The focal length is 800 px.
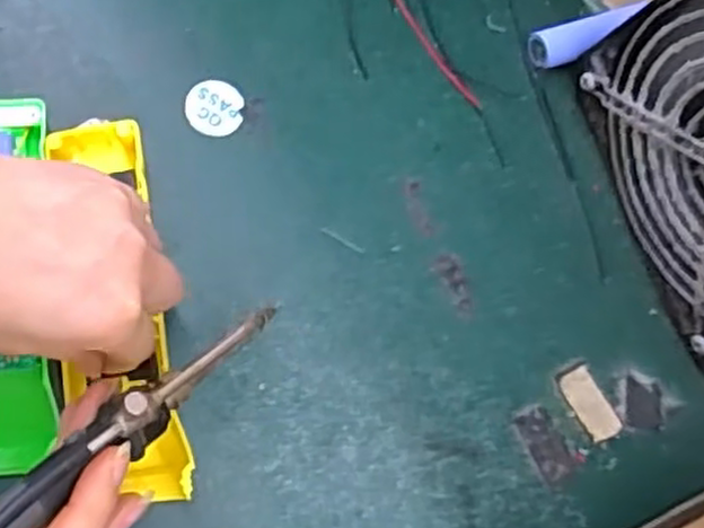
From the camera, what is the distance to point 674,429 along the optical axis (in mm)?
392

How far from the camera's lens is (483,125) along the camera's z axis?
0.395 m

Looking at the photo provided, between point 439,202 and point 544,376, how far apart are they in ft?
0.283

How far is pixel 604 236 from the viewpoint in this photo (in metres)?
0.402

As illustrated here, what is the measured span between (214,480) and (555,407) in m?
0.149

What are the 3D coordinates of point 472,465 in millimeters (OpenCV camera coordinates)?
(46, 83, 367)

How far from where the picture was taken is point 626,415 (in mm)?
388

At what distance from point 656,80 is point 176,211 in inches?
8.02

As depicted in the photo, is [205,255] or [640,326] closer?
[205,255]

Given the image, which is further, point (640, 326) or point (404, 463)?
point (640, 326)

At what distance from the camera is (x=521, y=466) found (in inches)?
14.64

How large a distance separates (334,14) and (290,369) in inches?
6.67

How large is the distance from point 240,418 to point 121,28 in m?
0.187

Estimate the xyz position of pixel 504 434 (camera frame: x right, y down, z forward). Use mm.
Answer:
(60, 71, 372)

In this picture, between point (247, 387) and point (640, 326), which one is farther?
point (640, 326)

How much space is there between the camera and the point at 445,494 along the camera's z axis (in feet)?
1.185

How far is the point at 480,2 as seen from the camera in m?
0.410

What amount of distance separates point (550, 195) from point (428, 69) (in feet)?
0.263

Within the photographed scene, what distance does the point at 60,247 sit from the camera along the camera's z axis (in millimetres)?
240

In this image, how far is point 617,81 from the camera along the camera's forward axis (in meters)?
0.374

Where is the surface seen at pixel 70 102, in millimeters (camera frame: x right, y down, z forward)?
(-128, -74, 347)
